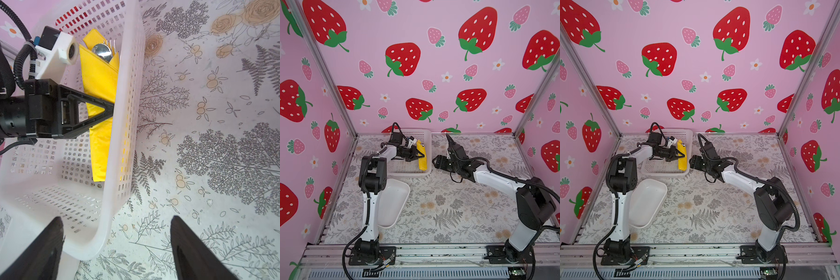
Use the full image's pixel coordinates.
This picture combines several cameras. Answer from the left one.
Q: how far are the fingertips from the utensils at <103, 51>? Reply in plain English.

Close to 22 cm.

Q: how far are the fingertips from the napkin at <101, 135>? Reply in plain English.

Close to 14 cm.

